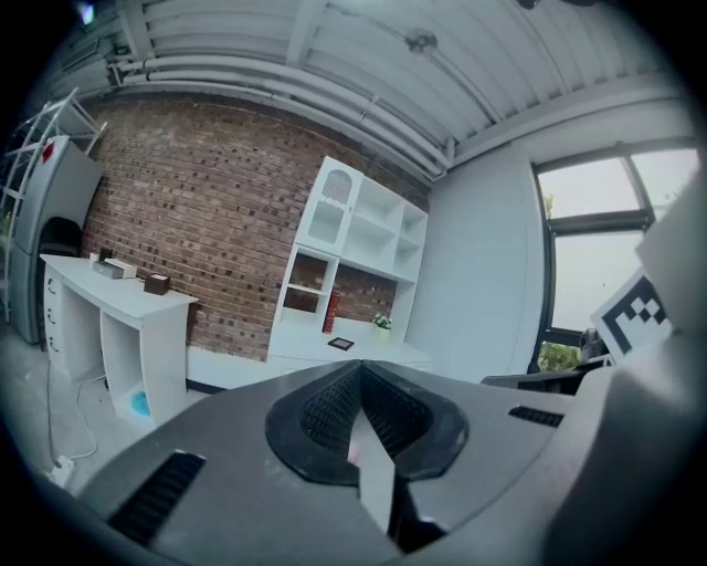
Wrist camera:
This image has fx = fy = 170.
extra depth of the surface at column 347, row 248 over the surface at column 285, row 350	709 millimeters.
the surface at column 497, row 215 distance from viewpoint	1087 millimeters.
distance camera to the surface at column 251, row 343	1088 millimeters.
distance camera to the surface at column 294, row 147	1149 millimeters.
